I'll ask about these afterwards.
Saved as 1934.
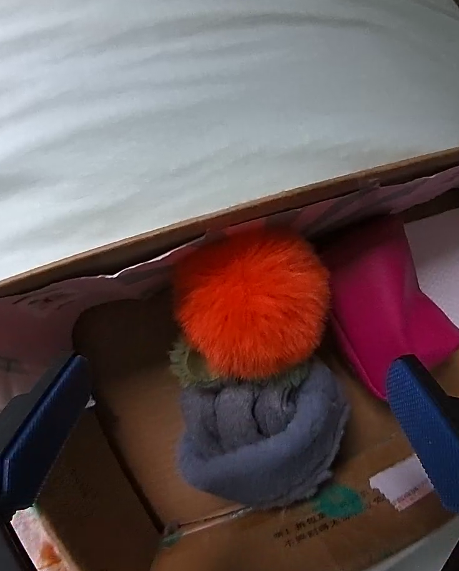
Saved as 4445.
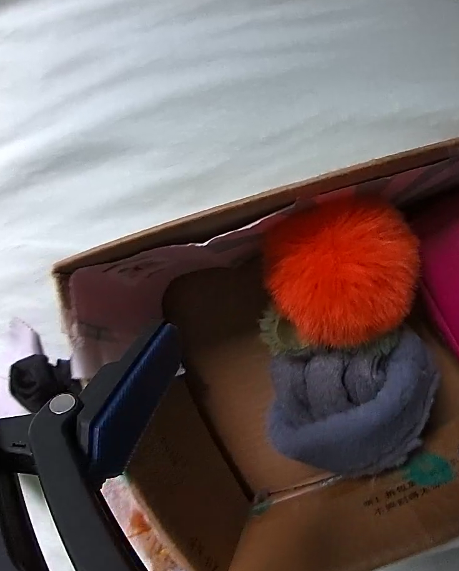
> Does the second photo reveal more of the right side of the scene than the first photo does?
no
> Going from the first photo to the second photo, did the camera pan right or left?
left
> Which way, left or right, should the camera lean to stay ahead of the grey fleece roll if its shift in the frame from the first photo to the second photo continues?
right
